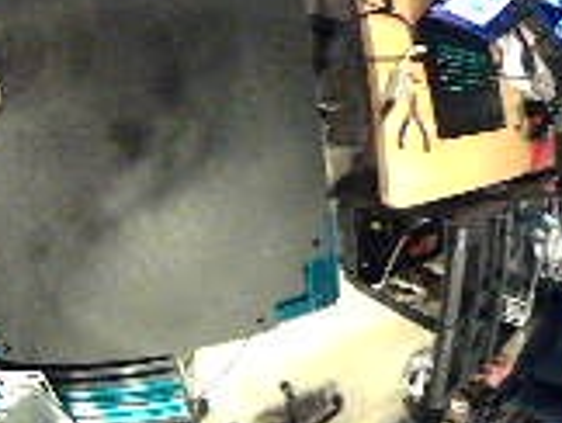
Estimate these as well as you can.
closest between pixel (x=449, y=71) and pixel (x=95, y=15) = pixel (x=95, y=15)
pixel (x=60, y=213) depth estimate = 24 cm
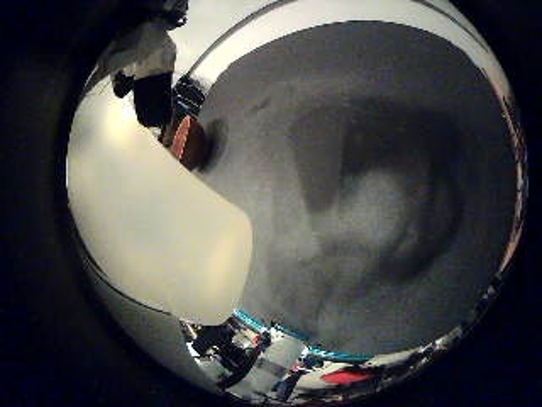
closest between pixel (x=236, y=183) and pixel (x=268, y=58) = pixel (x=236, y=183)
pixel (x=378, y=90) depth estimate = 18 cm
